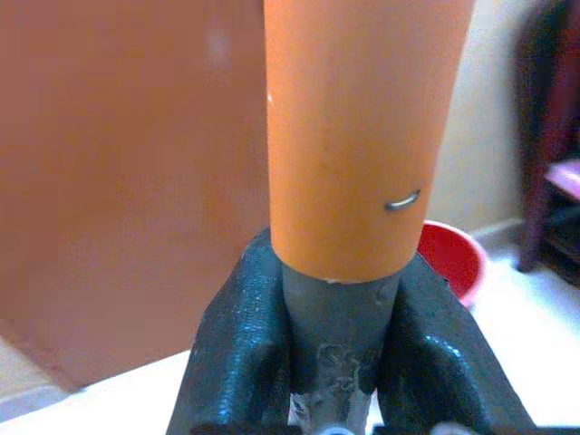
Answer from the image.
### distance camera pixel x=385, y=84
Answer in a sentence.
The z-distance from the camera to pixel x=385, y=84 is 55 mm.

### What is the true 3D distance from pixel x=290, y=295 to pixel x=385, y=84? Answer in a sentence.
A straight line from pixel x=290, y=295 to pixel x=385, y=84 would be 38 mm long.

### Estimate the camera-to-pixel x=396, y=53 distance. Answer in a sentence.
From the lens, pixel x=396, y=53 is about 53 mm away.

